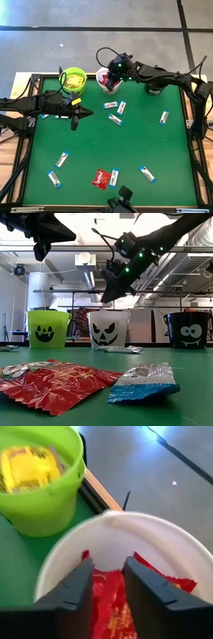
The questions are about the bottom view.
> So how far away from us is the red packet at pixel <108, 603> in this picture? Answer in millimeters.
Roughly 148 millimeters
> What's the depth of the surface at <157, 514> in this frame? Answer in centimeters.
Roughly 140.4 centimeters
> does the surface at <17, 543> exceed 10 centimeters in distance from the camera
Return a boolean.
True
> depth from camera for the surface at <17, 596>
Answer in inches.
Roughly 9.6 inches
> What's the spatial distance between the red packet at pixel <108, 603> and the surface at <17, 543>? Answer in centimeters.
Roughly 19.5 centimeters
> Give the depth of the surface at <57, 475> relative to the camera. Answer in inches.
Roughly 9.7 inches
